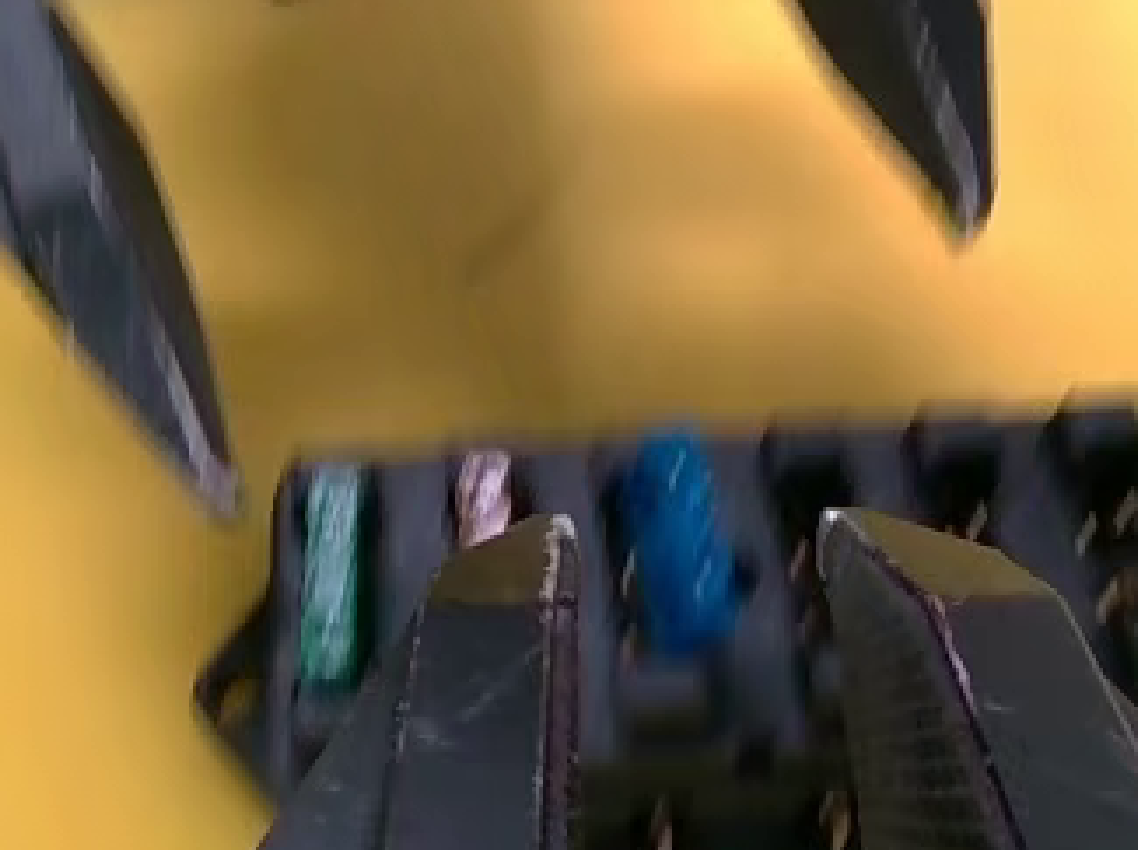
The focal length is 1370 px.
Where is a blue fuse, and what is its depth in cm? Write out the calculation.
Location: (688, 592)
Edges: (647, 440), (702, 653)
Apparent size = √((702 − 647)² + (653 − 440)²) = 220 px
True size ≈ 2.2 cm
Depth = focal length × true size ÷ apparent size = 1370 × 2.2 ÷ 220 = 13.7 cm
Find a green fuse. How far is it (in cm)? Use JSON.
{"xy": [337, 487], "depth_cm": 13.4}
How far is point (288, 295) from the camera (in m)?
0.18
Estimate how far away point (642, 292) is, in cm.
18.3
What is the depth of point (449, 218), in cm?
19.0
